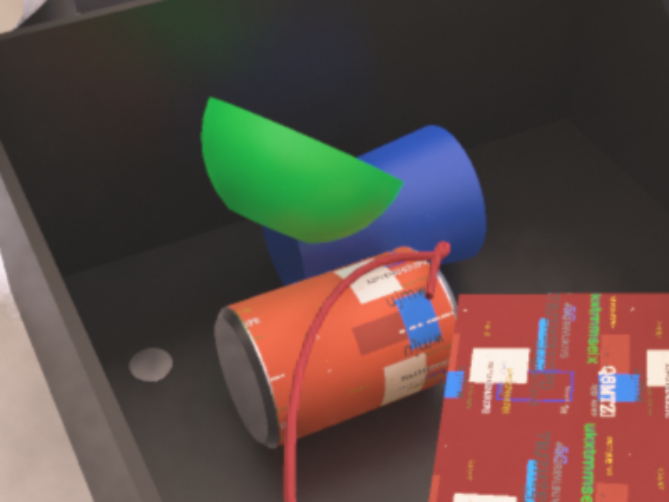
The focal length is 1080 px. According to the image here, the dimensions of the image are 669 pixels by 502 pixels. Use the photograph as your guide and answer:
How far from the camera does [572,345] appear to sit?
0.438 m

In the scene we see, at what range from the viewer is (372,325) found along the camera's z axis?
1.721ft

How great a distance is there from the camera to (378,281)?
538 millimetres

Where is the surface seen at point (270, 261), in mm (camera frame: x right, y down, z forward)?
(-39, 7, 652)

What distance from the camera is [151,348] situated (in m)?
0.597

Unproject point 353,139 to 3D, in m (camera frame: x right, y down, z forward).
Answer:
(0.012, -0.070, 0.678)

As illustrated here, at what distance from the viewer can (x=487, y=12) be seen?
2.169 feet

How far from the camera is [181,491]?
53.3 cm

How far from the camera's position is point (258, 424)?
53.1 centimetres

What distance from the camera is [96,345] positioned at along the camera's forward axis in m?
0.600

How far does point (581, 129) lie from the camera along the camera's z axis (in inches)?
29.53

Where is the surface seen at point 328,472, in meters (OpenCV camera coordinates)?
(-0.003, 0.112, 0.544)
